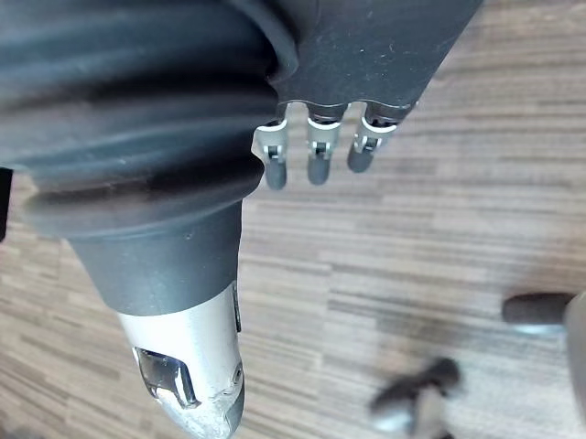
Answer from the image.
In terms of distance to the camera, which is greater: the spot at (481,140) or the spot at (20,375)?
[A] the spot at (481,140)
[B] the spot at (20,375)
[B] the spot at (20,375)

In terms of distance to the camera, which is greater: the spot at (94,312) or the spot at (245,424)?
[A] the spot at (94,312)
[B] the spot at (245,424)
[A] the spot at (94,312)

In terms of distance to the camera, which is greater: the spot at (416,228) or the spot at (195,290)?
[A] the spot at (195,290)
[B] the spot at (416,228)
[B] the spot at (416,228)

